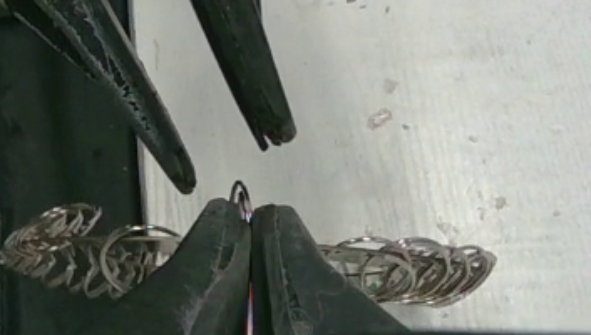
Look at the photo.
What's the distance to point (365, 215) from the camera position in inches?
Approximately 12.4 in.
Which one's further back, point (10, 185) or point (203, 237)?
Point (10, 185).
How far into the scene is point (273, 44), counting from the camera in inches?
Approximately 13.5 in.
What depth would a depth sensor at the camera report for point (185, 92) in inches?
Approximately 13.3 in.
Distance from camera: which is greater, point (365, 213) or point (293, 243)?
Point (365, 213).
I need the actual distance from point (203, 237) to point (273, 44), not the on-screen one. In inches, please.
Approximately 9.2 in.
